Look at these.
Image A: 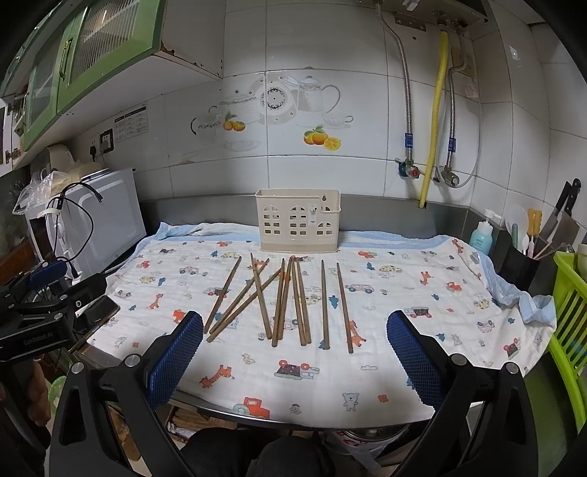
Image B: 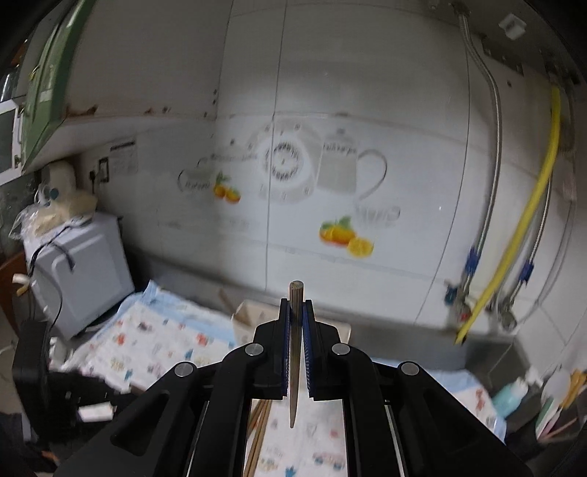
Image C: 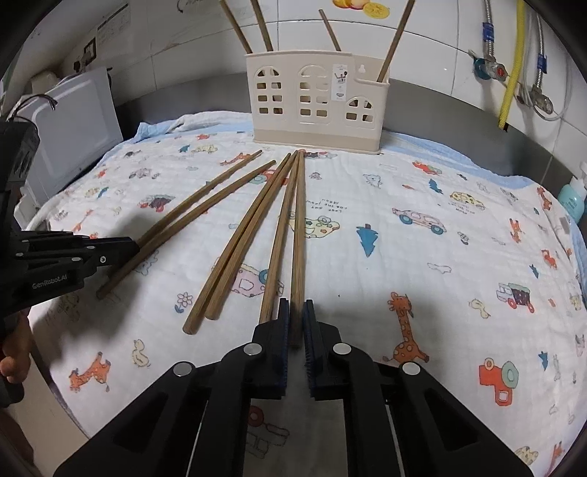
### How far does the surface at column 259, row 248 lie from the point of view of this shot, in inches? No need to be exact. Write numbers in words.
Seven inches.

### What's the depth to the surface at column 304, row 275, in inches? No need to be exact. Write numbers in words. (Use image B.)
Seventeen inches.

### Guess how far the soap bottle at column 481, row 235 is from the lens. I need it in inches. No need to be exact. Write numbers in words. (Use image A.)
Seventeen inches.

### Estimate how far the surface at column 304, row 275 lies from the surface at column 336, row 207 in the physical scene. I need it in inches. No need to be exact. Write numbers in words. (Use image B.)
Six inches.

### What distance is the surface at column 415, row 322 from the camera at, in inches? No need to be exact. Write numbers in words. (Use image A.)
Thirteen inches.

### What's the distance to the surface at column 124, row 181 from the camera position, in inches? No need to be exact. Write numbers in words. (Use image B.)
Twenty inches.

